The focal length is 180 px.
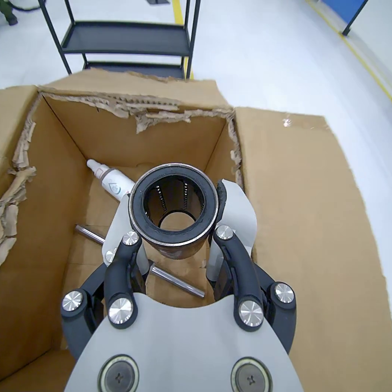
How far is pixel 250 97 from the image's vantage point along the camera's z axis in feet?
4.73

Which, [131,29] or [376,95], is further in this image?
[376,95]

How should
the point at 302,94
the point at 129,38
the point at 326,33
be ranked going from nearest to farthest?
the point at 129,38
the point at 302,94
the point at 326,33

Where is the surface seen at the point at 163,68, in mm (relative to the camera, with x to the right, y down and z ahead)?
(-276, -1022, 1403)

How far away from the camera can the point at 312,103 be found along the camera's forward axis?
1.52 metres

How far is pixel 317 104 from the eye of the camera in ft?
5.00

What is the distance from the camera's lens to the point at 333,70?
179.3cm

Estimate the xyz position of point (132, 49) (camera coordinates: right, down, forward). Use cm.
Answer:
(-38.7, -86.9, 101.1)

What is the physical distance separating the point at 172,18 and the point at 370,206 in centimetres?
244.0

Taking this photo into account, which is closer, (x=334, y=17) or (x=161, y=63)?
(x=161, y=63)

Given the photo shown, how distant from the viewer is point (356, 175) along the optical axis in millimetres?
1278

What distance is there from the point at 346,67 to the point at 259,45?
1.04 m

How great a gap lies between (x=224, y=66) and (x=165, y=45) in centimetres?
70.0

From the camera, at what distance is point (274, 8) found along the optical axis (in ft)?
7.22

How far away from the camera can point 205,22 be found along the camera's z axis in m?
1.80

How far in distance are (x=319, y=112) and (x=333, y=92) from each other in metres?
0.41

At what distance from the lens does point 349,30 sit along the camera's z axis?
2.14 metres

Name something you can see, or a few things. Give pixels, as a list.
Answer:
- metal sleeve [210, 206]
- open box [59, 147]
